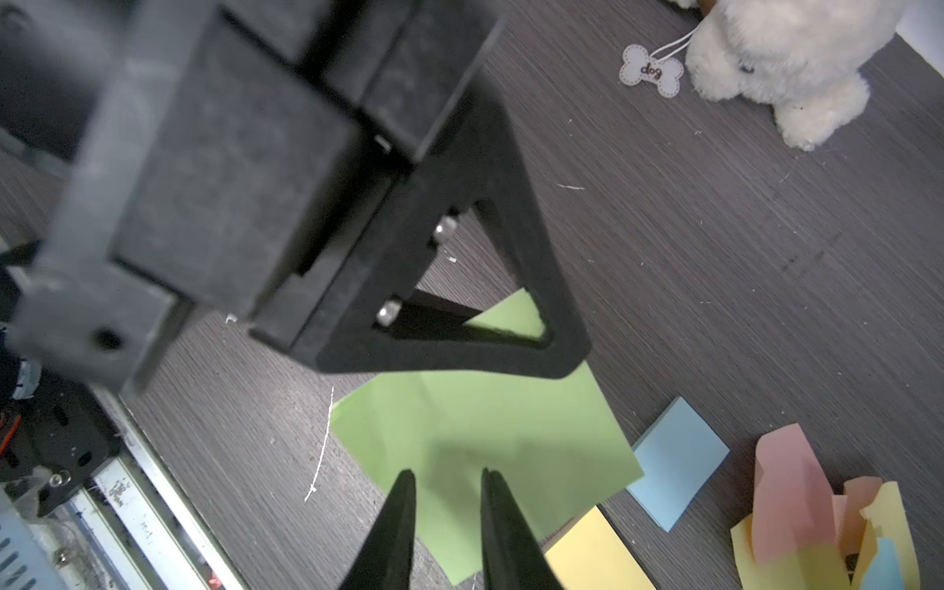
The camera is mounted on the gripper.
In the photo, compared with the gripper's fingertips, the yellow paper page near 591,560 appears lower.
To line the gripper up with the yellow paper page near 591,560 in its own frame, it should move 10 cm to the right and 17 cm down.
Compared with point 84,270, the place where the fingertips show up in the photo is lower.
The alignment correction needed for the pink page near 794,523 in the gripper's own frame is 24 cm to the right and 15 cm down.
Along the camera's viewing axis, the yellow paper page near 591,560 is 23 cm out.
